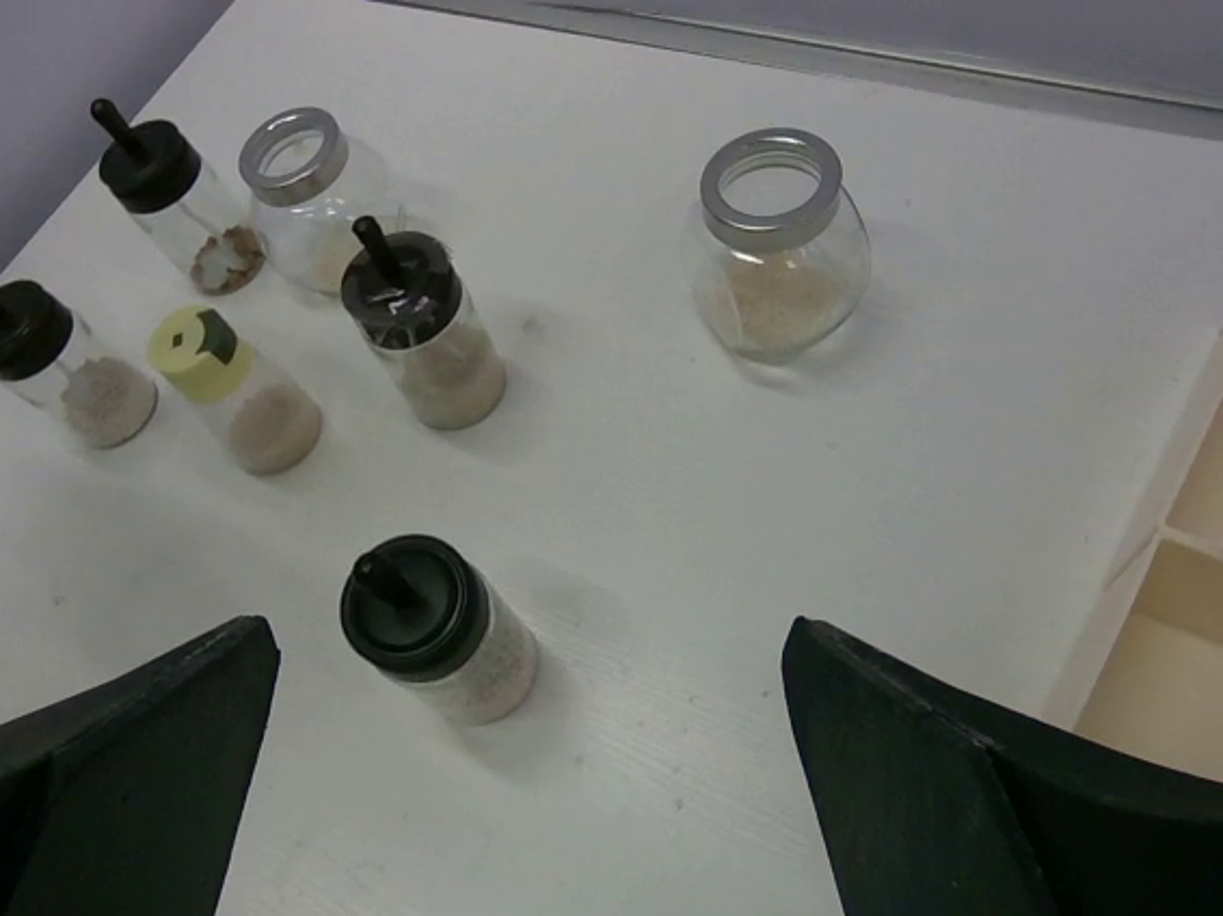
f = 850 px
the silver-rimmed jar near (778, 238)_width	0.091 metres
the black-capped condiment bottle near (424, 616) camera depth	0.356 metres
